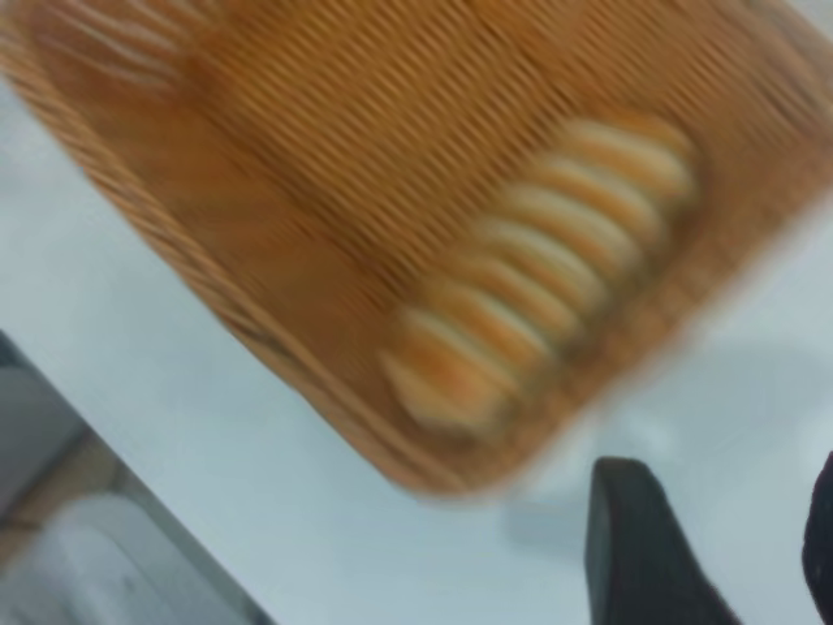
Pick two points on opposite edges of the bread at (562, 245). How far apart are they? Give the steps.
Actual size ≈ 14.6 cm
Edge pixels: (410, 413), (671, 126)
Apparent size = √((671 - 410)² + (413 - 126)²) = 388 px
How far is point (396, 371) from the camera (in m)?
0.277
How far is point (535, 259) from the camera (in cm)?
26.5
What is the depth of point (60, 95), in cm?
31.3
